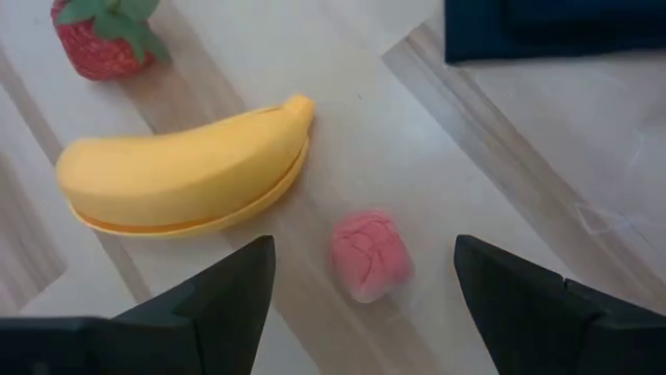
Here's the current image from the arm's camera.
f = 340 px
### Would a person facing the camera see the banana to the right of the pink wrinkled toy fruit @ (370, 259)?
yes

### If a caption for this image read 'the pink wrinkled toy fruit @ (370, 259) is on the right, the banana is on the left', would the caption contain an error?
no

